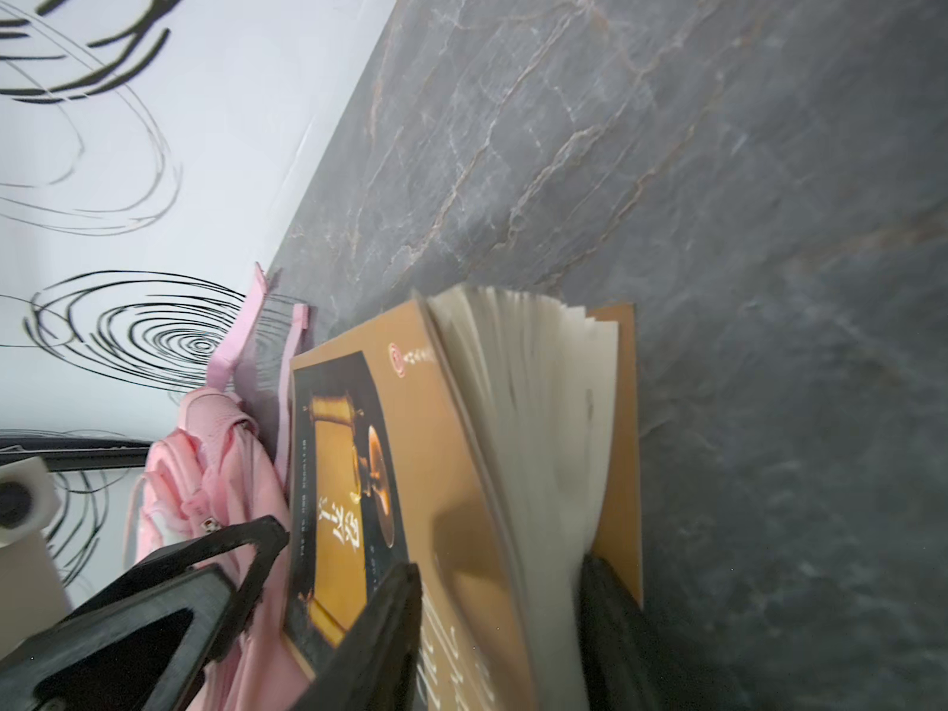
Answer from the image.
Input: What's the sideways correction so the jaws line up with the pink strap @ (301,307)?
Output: Close to 14.4 centimetres left.
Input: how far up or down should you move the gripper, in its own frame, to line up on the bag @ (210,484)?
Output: Shift 12.0 centimetres down.
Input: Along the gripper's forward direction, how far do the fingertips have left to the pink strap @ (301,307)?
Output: The pink strap @ (301,307) is 22.3 centimetres ahead.
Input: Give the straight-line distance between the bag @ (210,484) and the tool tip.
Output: Approximately 28.1 centimetres.
